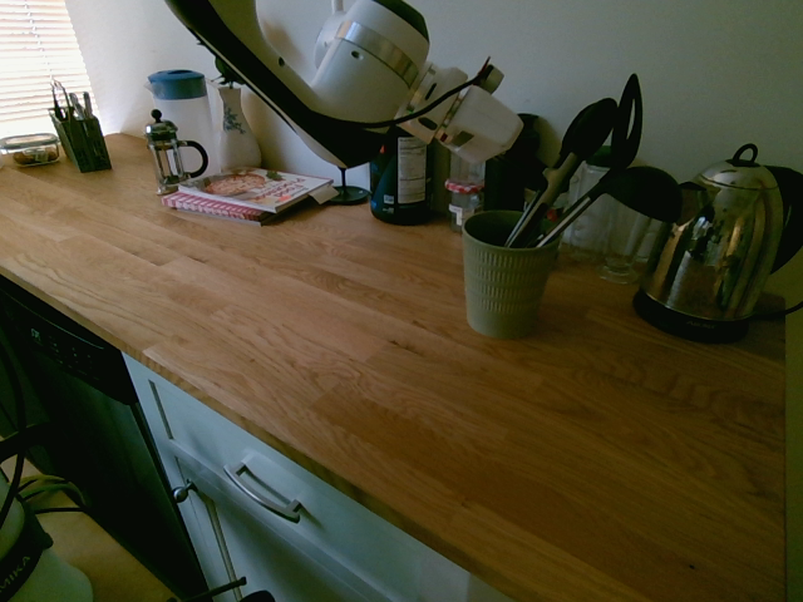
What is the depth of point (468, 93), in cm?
54.2
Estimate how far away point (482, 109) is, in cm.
53.8
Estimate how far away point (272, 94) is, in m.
0.452
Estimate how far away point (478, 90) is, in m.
0.538
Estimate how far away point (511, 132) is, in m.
0.542
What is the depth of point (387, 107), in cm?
51.5
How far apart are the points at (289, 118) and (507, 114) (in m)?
0.233
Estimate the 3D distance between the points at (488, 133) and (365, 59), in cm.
15.2
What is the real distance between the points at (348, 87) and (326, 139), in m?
0.056
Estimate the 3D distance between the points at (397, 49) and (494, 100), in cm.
12.0
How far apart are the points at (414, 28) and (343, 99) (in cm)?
10.1
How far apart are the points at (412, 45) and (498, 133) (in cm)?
12.9
